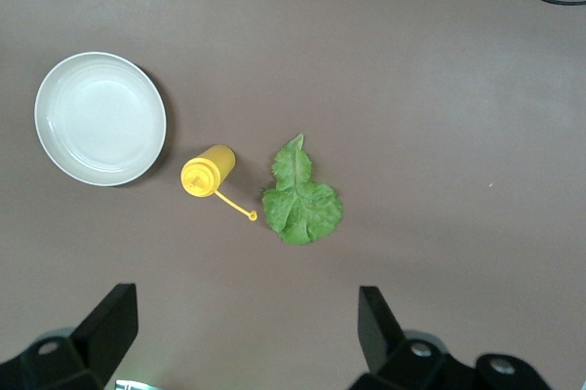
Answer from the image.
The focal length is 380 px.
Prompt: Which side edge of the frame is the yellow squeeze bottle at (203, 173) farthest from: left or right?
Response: Right

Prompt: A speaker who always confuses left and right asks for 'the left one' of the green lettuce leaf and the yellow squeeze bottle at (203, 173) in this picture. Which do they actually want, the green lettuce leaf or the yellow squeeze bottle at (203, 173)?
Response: The green lettuce leaf

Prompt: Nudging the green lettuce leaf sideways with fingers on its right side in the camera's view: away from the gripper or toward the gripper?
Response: Toward the gripper

